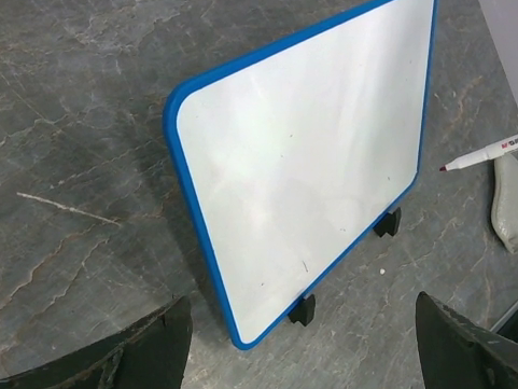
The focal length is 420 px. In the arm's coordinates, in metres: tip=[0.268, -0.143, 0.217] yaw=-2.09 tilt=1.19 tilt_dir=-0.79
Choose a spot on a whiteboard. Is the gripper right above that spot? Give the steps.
Whiteboard: pixel (295, 138)
Where the gripper would land: (151, 331)
Offset right in the picture ~ 0.058 m
Offset up in the picture ~ 0.125 m
Picture right, in the arm's axes = (cos(yaw), sin(yaw)) = (cos(-2.09), sin(-2.09)) = (-0.496, -0.868)
Picture up, in the arm's axes = (-sin(yaw), cos(yaw)) = (0.868, -0.496)
Move = offset right * picture right + offset up * picture up = 0.058 * (-0.496, -0.868) + 0.125 * (0.868, -0.496) = (0.080, -0.112) m
Target = tip + move = (0.268, -0.143) + (0.080, -0.112) = (0.348, -0.255) m
Distance to move = sqrt(0.080**2 + (-0.112)**2) = 0.138 m
Lined up (within 0.02 m)? 0.138 >= 0.02, so no
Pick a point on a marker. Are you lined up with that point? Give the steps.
Marker: pixel (508, 146)
Where the gripper would land: (151, 331)
Offset right in the picture ~ 0.177 m
Offset up in the picture ~ 0.118 m
Picture right, in the arm's axes = (cos(yaw), sin(yaw)) = (cos(-2.09), sin(-2.09)) = (-0.496, -0.868)
Picture up, in the arm's axes = (-sin(yaw), cos(yaw)) = (0.868, -0.496)
Move = offset right * picture right + offset up * picture up = 0.177 * (-0.496, -0.868) + 0.118 * (0.868, -0.496) = (0.015, -0.212) m
Target = tip + move = (0.268, -0.143) + (0.015, -0.212) = (0.283, -0.355) m
Distance to move = sqrt(0.015**2 + (-0.212)**2) = 0.213 m
Lined up (within 0.02 m)? 0.213 >= 0.02, so no
